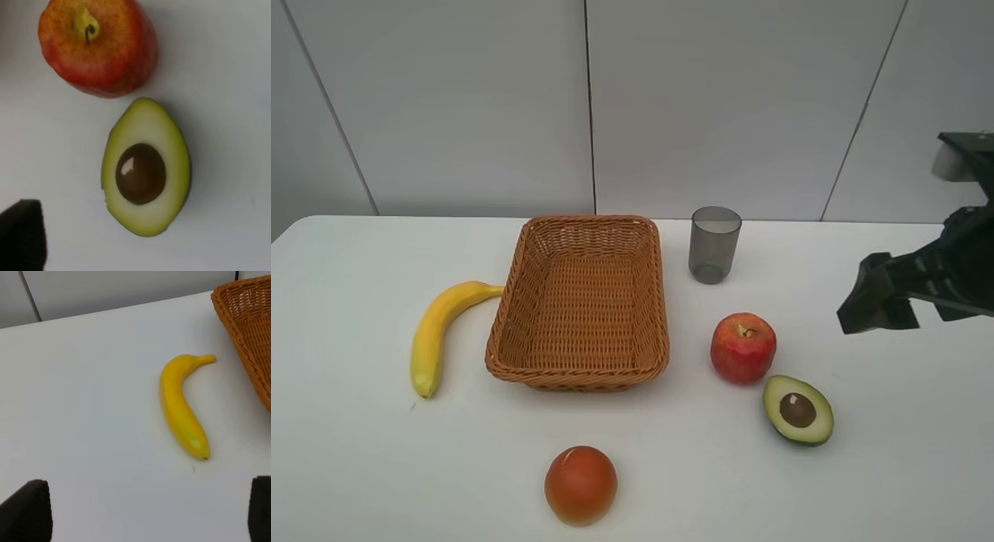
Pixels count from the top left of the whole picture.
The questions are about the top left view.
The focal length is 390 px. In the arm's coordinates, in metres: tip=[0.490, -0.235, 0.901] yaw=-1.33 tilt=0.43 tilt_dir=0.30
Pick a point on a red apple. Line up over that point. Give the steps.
Red apple: pixel (98, 36)
Spot straight below the gripper: (194, 167)
Gap right in the picture ≈ -0.061 m
Gap up in the picture ≈ 0.088 m
Picture right, in the arm's axes = (cos(yaw), sin(yaw)) = (cos(-1.33), sin(-1.33)) = (0.238, -0.971)
Picture up, in the arm's axes = (-sin(yaw), cos(yaw)) = (0.971, 0.238)
Move = gap right × picture right + gap up × picture up = -0.061 × (0.238, -0.971) + 0.088 × (0.971, 0.238) = (0.071, 0.080) m
Goal = tip + move = (0.490, -0.235) + (0.071, 0.080) = (0.561, -0.155) m
Distance to move = √(0.071² + 0.080²) = 0.107 m
Already lined up (within 0.02 m)? 0.107 ≥ 0.02, so no
